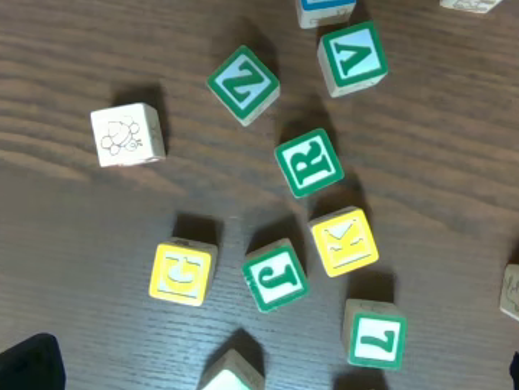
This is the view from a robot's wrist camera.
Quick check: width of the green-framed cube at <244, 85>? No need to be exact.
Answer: Close to 3 centimetres.
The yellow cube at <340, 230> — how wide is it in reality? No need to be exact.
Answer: Around 3 centimetres, I'd say.
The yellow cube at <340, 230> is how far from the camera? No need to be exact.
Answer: 26 centimetres.
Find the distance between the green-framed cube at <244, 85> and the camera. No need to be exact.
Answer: Depth: 25 centimetres.
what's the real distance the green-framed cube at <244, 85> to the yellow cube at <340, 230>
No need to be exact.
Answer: Somewhere around 9 centimetres.
